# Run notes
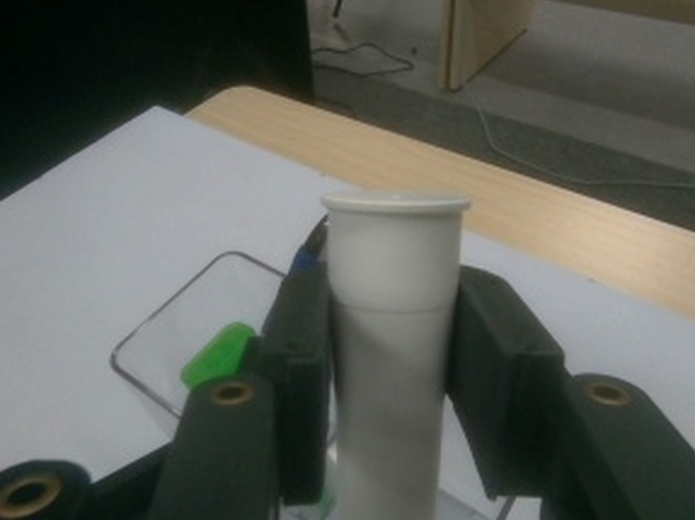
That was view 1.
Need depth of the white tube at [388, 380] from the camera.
approx. 7.8 cm
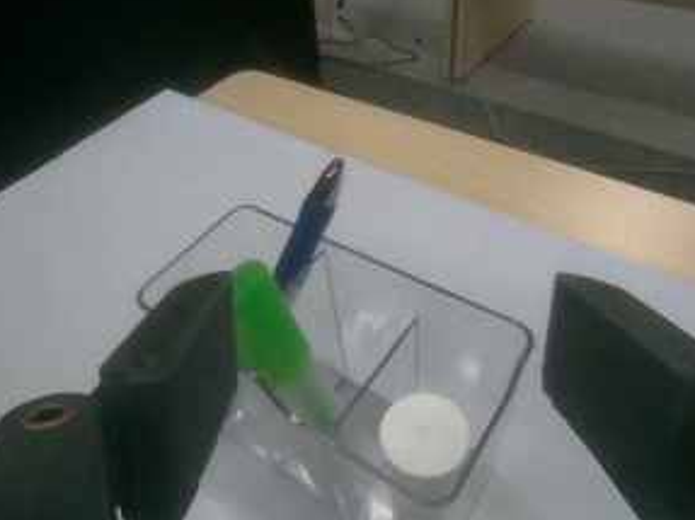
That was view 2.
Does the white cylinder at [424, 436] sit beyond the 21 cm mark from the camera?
no
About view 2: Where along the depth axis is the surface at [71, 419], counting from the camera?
approx. 6.2 cm
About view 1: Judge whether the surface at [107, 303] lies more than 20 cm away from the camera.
yes
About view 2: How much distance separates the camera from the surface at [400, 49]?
approx. 198.1 cm
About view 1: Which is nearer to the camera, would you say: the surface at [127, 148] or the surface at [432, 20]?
the surface at [127, 148]
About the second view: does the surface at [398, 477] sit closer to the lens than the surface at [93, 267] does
yes
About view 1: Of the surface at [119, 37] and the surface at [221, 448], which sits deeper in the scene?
the surface at [119, 37]
